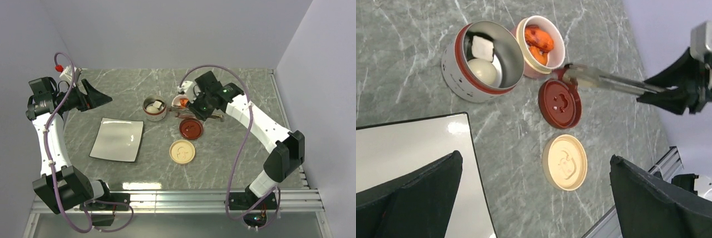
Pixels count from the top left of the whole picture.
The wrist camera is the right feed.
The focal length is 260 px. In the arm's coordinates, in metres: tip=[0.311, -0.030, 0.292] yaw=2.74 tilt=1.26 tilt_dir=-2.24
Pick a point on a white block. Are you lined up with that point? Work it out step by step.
White block: pixel (482, 48)
Going straight down, the gripper lands at: (410, 184)
Offset right in the picture ~ 0.066 m
Offset up in the picture ~ 0.221 m
Picture right, in the arm's axes = (cos(yaw), sin(yaw)) = (cos(2.74), sin(2.74)) = (-0.920, 0.391)
Picture up, in the arm's axes = (-sin(yaw), cos(yaw)) = (-0.391, -0.920)
Move = offset right * picture right + offset up * picture up = 0.066 * (-0.920, 0.391) + 0.221 * (-0.391, -0.920) = (-0.147, -0.178) m
Target = tip + move = (0.311, -0.030) + (-0.147, -0.178) = (0.164, -0.208) m
Length of the move = sqrt((-0.147)**2 + (-0.178)**2) = 0.231 m
Lined up (within 0.02 m)? 0.231 >= 0.02, so no
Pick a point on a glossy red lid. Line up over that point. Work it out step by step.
Glossy red lid: pixel (559, 103)
Going straight down, the gripper lands at: (410, 184)
Offset right in the picture ~ 0.276 m
Offset up in the picture ~ 0.190 m
Picture right, in the arm's axes = (cos(yaw), sin(yaw)) = (cos(2.74), sin(2.74)) = (-0.920, 0.391)
Picture up, in the arm's axes = (-sin(yaw), cos(yaw)) = (-0.391, -0.920)
Move = offset right * picture right + offset up * picture up = 0.276 * (-0.920, 0.391) + 0.190 * (-0.391, -0.920) = (-0.328, -0.067) m
Target = tip + move = (0.311, -0.030) + (-0.328, -0.067) = (-0.017, -0.097) m
Length of the move = sqrt((-0.328)**2 + (-0.067)**2) = 0.335 m
Lined up to begin with (within 0.02 m)? 0.335 >= 0.02, so no
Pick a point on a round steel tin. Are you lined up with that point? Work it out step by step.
Round steel tin: pixel (453, 68)
Going straight down, the gripper lands at: (410, 184)
Offset right in the picture ~ 0.020 m
Offset up in the picture ~ 0.164 m
Picture right, in the arm's axes = (cos(yaw), sin(yaw)) = (cos(2.74), sin(2.74)) = (-0.920, 0.391)
Picture up, in the arm's axes = (-sin(yaw), cos(yaw)) = (-0.391, -0.920)
Move = offset right * picture right + offset up * picture up = 0.020 * (-0.920, 0.391) + 0.164 * (-0.391, -0.920) = (-0.083, -0.143) m
Target = tip + move = (0.311, -0.030) + (-0.083, -0.143) = (0.228, -0.173) m
Length of the move = sqrt((-0.083)**2 + (-0.143)**2) = 0.165 m
Lined up (within 0.02 m)? 0.165 >= 0.02, so no
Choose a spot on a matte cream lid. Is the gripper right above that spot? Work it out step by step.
Matte cream lid: pixel (565, 162)
Going straight down, the gripper lands at: (410, 184)
Offset right in the picture ~ 0.299 m
Offset up in the picture ~ 0.064 m
Picture right, in the arm's axes = (cos(yaw), sin(yaw)) = (cos(2.74), sin(2.74)) = (-0.920, 0.391)
Picture up, in the arm's axes = (-sin(yaw), cos(yaw)) = (-0.391, -0.920)
Move = offset right * picture right + offset up * picture up = 0.299 * (-0.920, 0.391) + 0.064 * (-0.391, -0.920) = (-0.300, 0.058) m
Target = tip + move = (0.311, -0.030) + (-0.300, 0.058) = (0.011, 0.028) m
Length of the move = sqrt((-0.300)**2 + 0.058**2) = 0.306 m
Lined up (within 0.02 m)? 0.306 >= 0.02, so no
